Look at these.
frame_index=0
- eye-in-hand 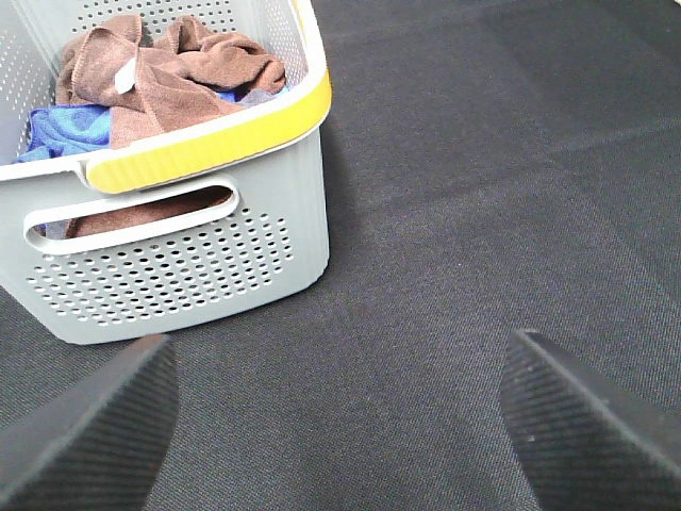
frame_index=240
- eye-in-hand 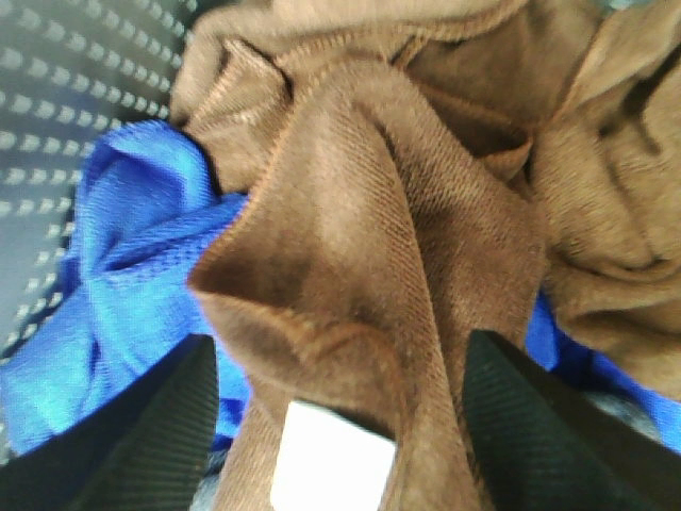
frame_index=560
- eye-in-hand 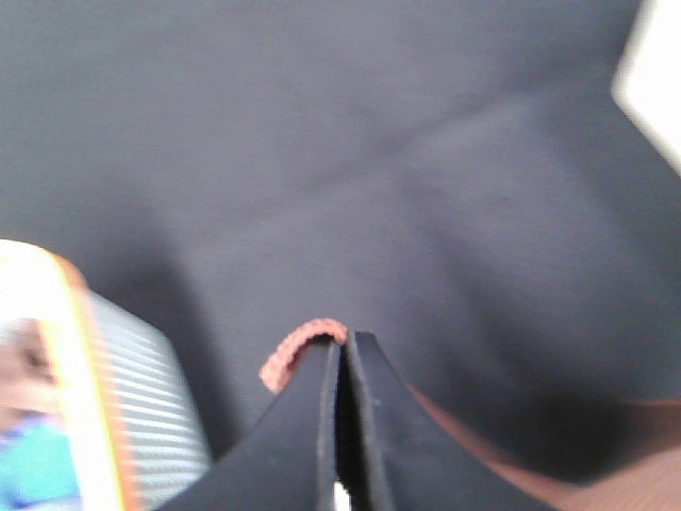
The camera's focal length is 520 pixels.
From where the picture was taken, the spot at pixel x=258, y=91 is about 25 in away.
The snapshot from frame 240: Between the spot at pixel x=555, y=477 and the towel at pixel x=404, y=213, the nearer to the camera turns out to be the spot at pixel x=555, y=477.
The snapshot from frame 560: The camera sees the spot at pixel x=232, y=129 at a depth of 24 in.
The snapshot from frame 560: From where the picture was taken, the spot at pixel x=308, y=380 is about 4 in away.
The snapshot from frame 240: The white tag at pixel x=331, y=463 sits 5 in from the camera.
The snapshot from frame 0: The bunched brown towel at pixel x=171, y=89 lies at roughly 17 in from the camera.
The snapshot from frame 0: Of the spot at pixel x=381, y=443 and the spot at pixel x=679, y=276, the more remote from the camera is the spot at pixel x=679, y=276.
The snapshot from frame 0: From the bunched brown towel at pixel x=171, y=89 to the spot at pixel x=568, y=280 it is 14 in.
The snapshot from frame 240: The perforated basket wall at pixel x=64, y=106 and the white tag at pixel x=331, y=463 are 5 in apart.
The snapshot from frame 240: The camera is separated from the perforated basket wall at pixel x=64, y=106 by 6 in.
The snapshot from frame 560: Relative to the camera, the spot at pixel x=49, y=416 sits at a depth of 18 in.
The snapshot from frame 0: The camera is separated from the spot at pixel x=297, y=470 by 14 in.
